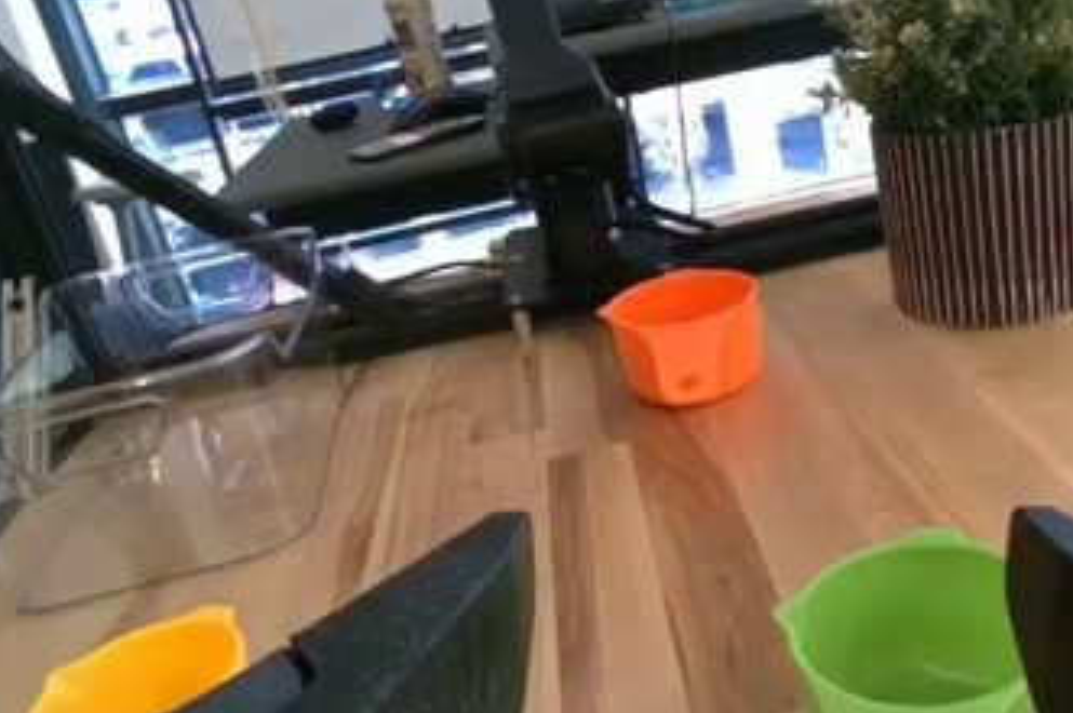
The breadth of the orange cup near (659,341) is about 0.08 meters.
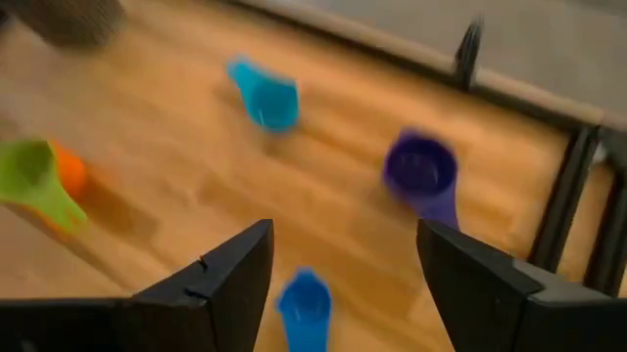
The breadth of the purple cup near (421,164) is about 0.08 meters.
